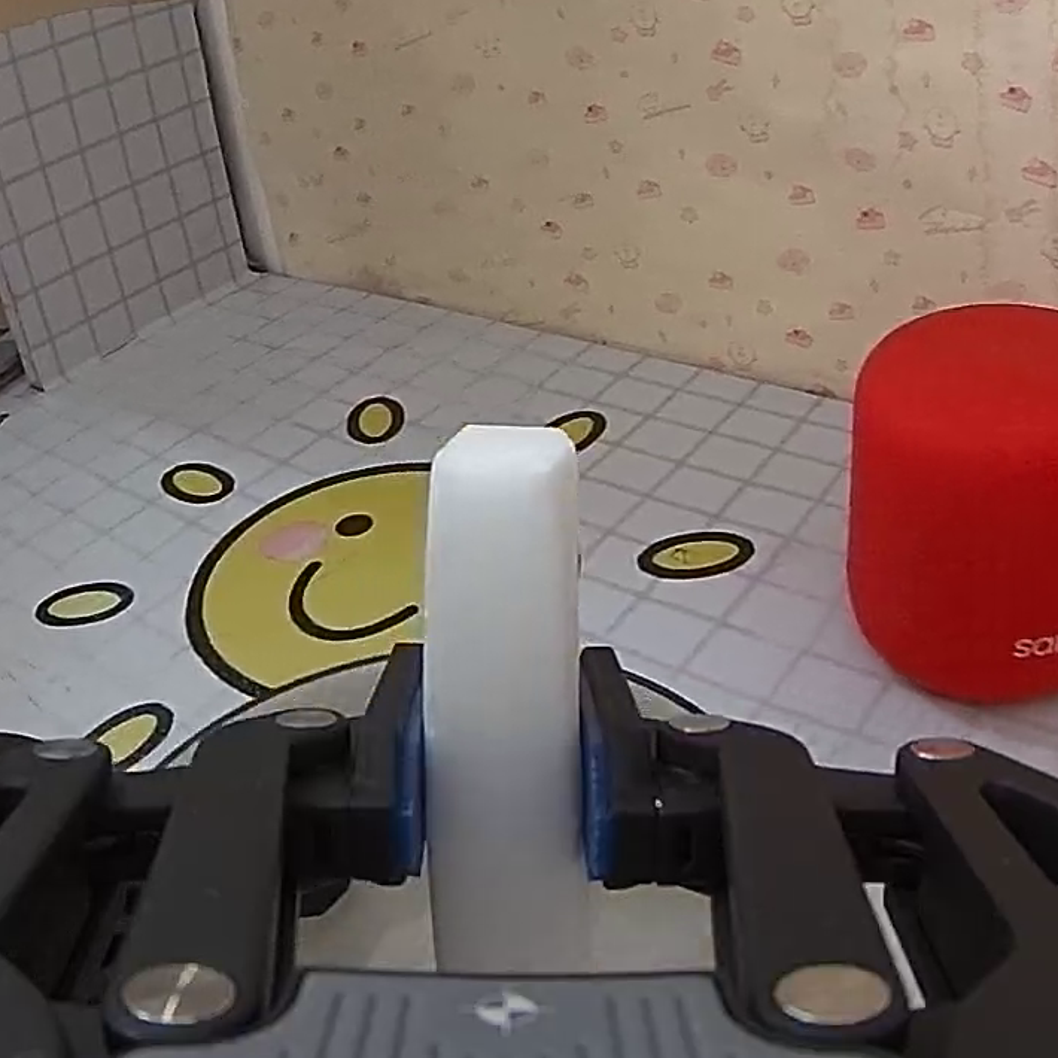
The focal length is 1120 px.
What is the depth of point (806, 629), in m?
0.293
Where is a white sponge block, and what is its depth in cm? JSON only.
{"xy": [502, 598], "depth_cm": 11.0}
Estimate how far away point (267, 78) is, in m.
0.500
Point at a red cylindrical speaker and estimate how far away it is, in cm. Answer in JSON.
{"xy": [1009, 501], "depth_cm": 22.3}
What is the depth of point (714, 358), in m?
0.425
